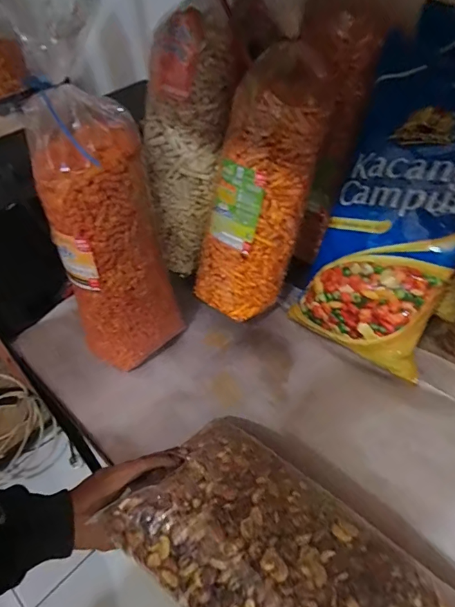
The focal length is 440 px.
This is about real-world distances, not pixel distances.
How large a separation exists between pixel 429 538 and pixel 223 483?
265mm

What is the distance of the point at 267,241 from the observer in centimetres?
67.0

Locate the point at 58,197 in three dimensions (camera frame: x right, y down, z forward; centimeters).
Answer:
(-20.8, -13.1, 54.7)

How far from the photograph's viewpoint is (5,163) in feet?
2.426

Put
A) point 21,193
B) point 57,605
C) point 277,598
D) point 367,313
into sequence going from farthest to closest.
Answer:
point 57,605 → point 21,193 → point 367,313 → point 277,598

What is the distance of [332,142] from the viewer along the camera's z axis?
0.695 meters

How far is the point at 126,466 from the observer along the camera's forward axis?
504 millimetres

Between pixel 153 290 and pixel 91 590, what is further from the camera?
pixel 91 590

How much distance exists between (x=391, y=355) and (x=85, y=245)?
454 mm

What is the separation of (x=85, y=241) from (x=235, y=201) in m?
0.221

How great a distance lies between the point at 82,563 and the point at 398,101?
4.323ft

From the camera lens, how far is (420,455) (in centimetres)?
58.7

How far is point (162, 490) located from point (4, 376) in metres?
1.306

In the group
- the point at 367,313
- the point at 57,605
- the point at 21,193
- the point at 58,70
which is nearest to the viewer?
the point at 58,70

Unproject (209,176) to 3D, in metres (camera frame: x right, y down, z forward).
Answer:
(-0.031, -0.217, 0.759)

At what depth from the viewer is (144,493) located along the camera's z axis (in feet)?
1.523

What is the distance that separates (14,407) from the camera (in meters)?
1.539

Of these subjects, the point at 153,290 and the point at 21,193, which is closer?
the point at 153,290

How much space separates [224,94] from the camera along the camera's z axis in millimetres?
690

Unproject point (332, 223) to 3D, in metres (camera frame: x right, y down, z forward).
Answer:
(0.158, -0.119, 0.665)

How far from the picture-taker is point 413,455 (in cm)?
58.8

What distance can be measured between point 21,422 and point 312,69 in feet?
4.672

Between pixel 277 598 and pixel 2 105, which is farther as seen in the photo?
pixel 2 105
